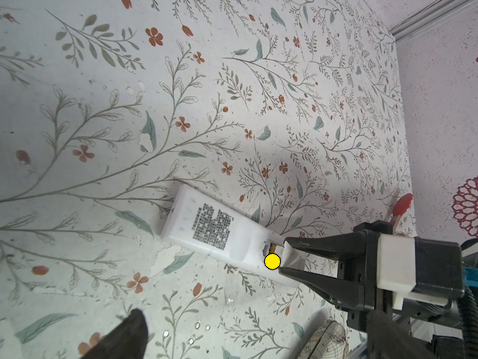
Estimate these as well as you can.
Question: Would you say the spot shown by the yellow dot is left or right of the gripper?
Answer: right

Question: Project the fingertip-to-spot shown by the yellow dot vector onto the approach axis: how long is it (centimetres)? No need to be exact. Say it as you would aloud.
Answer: fourteen centimetres

